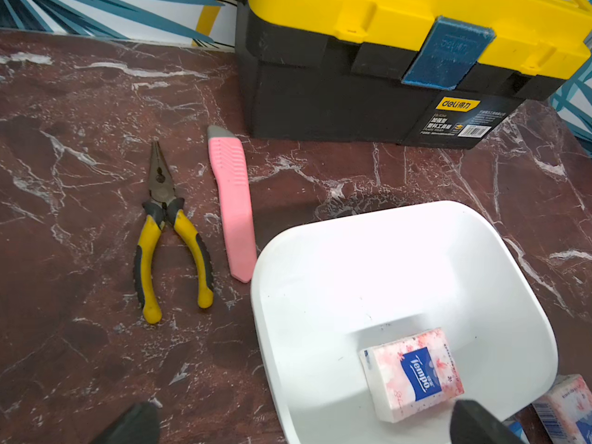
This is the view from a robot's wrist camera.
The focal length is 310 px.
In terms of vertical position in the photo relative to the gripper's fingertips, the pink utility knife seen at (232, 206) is further up.
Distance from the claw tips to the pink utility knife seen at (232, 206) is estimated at 22.0 cm.
